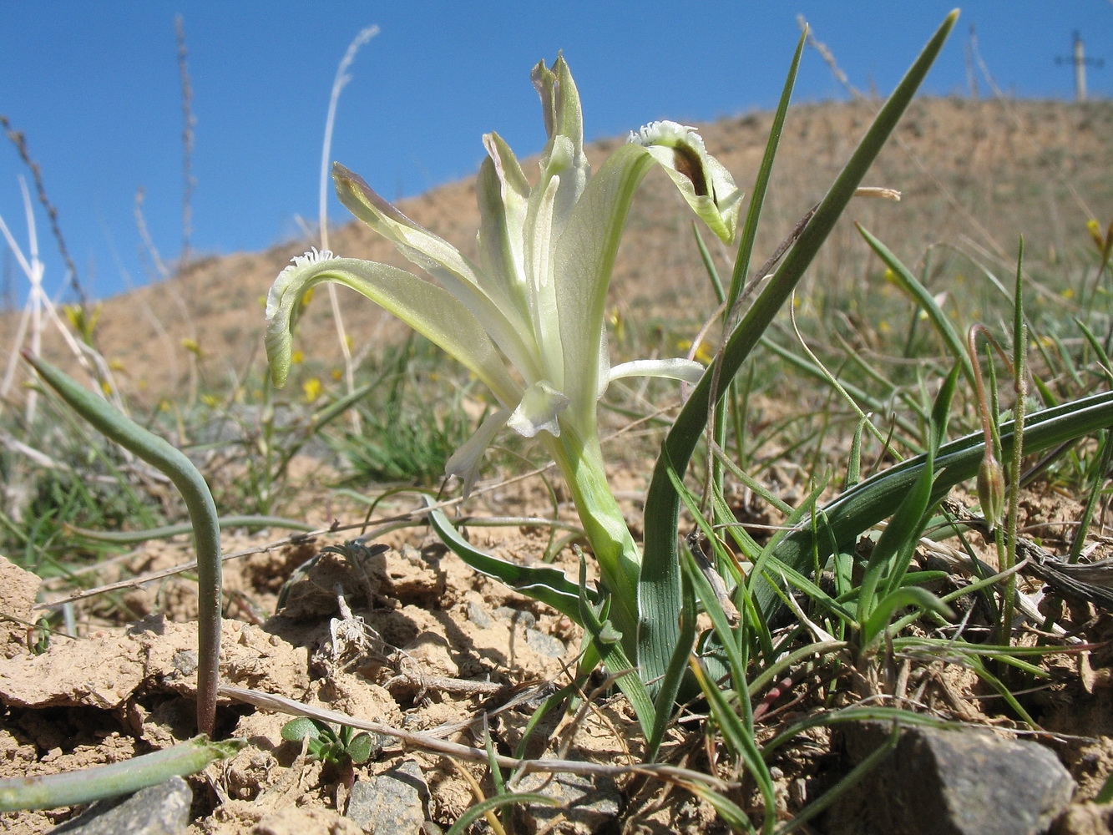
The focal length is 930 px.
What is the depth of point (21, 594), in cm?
20.1
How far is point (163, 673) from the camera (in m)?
0.185
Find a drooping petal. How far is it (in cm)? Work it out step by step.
Pixel: (605, 237)
Edges: (564, 389), (685, 130)
Apparent size = √((685 - 564)² + (389 - 130)²) = 286 px
Real size ≈ 5.3 cm
Depth = focal length · real size / apparent size = 930 · 5.3 / 286 = 17.2 cm
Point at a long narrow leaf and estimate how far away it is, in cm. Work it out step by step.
Pixel: (194, 507)
Edges: (27, 353), (214, 727)
Apparent size = √((214 - 27)² + (727 - 353)²) = 418 px
Real size ≈ 6.2 cm
Depth = focal length · real size / apparent size = 930 · 6.2 / 418 = 13.8 cm
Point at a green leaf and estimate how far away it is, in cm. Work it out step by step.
Pixel: (727, 369)
Edges: (638, 658), (955, 12)
Apparent size = √((955 - 638)² + (658 - 12)²) = 720 px
Real size ≈ 11.9 cm
Depth = focal length · real size / apparent size = 930 · 11.9 / 720 = 15.4 cm
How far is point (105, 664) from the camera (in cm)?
18.5
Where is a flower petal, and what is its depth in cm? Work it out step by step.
Pixel: (397, 302)
Edges: (273, 286), (498, 351)
Apparent size = √((498 - 273)² + (351 - 286)²) = 234 px
Real size ≈ 4.6 cm
Depth = focal length · real size / apparent size = 930 · 4.6 / 234 = 18.3 cm
